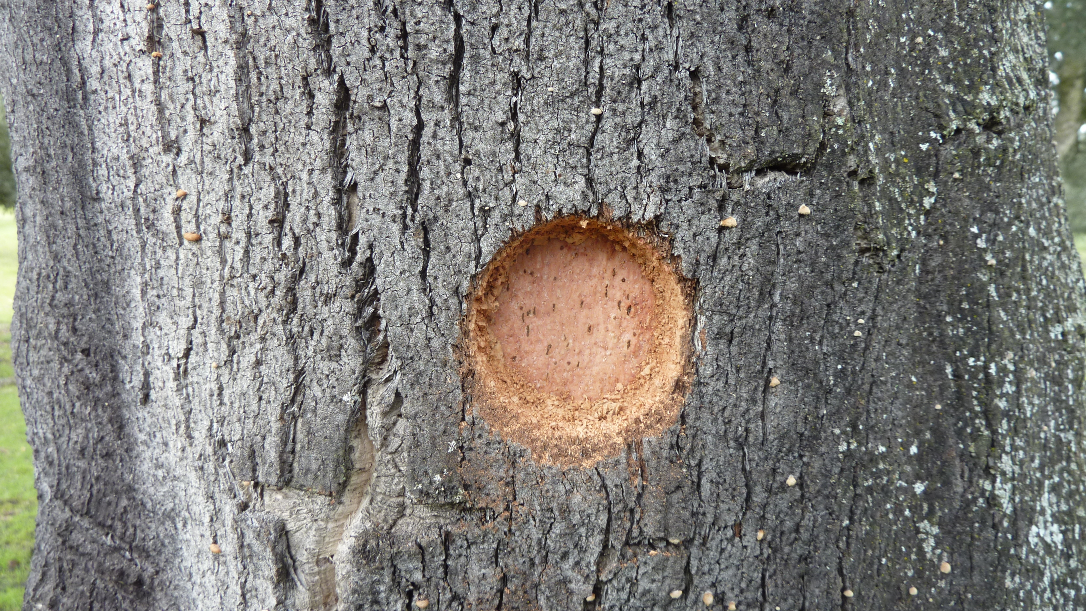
the circular cut in bark @ [579, 341] est. width (m) = 0.096
